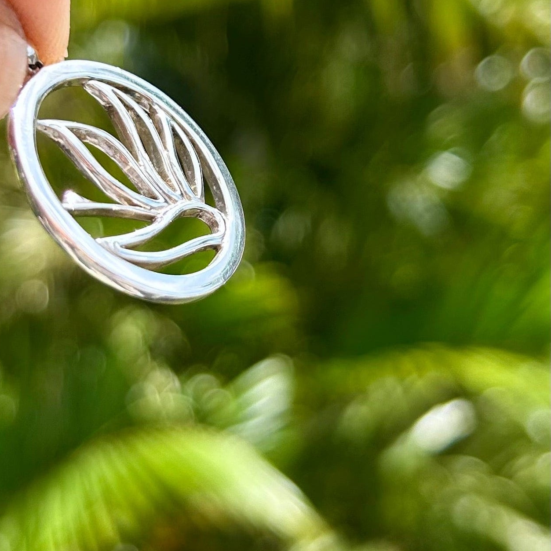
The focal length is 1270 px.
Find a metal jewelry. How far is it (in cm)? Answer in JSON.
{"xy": [150, 175], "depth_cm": 11.7}
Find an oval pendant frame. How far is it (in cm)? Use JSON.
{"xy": [74, 229], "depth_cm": 10.6}
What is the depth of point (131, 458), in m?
0.175
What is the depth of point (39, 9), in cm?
12.1
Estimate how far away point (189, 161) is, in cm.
12.3
